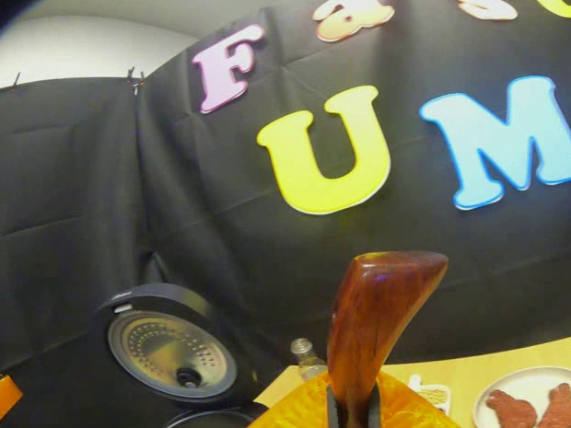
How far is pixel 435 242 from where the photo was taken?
54.2 centimetres

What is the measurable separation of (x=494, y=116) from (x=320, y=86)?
0.381 meters

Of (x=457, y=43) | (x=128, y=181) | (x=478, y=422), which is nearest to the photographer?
(x=478, y=422)

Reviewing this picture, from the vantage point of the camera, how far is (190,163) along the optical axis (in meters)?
0.793

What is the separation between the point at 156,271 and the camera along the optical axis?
888mm

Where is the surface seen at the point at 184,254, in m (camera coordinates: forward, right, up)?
(0.843, -0.304, -0.126)

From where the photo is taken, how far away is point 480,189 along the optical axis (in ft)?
1.602

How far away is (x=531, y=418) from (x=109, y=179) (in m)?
1.230

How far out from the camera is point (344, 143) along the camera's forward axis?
61.4cm

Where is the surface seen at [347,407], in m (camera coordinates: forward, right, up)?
(0.089, 0.019, -0.083)

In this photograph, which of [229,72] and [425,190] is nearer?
[425,190]

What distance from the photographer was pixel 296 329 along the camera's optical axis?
722 mm

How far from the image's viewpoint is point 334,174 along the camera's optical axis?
2.072 ft

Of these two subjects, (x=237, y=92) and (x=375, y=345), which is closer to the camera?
(x=375, y=345)

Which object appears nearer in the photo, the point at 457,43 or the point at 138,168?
the point at 457,43

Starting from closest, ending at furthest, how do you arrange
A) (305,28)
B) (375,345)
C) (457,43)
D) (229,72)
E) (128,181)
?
(375,345) < (457,43) < (305,28) < (229,72) < (128,181)

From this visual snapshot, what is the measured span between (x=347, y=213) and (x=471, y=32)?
56.8 centimetres

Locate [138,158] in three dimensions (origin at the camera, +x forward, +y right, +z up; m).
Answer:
(0.891, -0.498, 0.216)

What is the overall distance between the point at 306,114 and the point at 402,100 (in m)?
0.213

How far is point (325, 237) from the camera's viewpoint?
0.650 m

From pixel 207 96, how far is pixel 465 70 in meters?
0.641

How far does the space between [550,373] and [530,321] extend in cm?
20.8

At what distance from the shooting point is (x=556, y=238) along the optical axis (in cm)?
41.8
